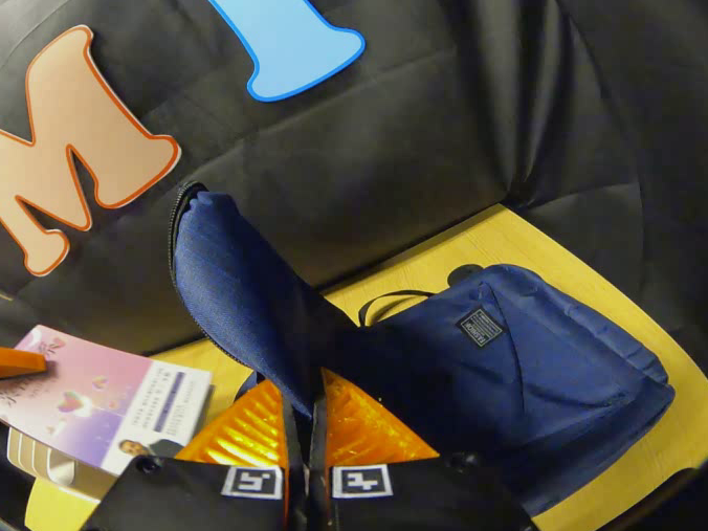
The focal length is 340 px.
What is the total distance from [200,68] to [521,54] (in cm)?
48.5

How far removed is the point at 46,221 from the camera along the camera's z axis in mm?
392

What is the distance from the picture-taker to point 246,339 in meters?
0.11

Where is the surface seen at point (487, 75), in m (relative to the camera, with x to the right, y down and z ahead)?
(0.221, -0.322, 0.415)

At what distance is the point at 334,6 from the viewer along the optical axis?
32.1 cm

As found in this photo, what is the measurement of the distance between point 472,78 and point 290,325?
0.49 metres

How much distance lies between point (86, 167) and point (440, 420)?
58.5 centimetres

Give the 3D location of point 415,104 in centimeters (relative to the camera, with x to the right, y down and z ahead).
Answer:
(9.5, -25.8, 42.6)

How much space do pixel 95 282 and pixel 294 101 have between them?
51.3 centimetres

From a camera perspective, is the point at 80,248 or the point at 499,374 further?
the point at 80,248

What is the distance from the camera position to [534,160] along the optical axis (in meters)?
0.51

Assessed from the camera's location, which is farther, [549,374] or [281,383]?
[549,374]

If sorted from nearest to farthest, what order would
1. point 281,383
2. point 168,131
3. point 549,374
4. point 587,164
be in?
point 281,383
point 549,374
point 168,131
point 587,164

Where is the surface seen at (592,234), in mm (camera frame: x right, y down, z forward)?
(464, -52, 528)

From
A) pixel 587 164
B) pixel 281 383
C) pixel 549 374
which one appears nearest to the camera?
pixel 281 383

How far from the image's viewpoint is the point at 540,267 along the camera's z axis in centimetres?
43.7

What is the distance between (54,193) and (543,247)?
0.79 metres

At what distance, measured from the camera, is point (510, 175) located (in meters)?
0.54

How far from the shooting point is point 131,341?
0.62m

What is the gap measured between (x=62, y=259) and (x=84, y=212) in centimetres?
13.3

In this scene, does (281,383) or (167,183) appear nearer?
(281,383)

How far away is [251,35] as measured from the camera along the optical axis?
0.33 meters

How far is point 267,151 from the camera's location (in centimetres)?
42.6
